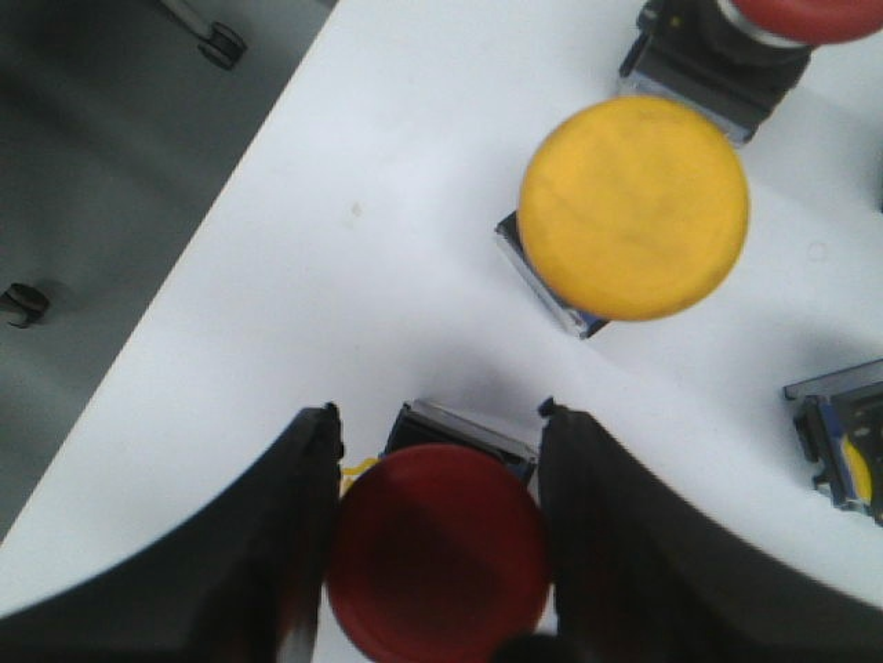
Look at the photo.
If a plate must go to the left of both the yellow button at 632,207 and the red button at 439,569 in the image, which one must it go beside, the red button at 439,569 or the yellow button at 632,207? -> The red button.
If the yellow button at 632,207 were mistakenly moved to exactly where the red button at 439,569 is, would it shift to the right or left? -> Left.
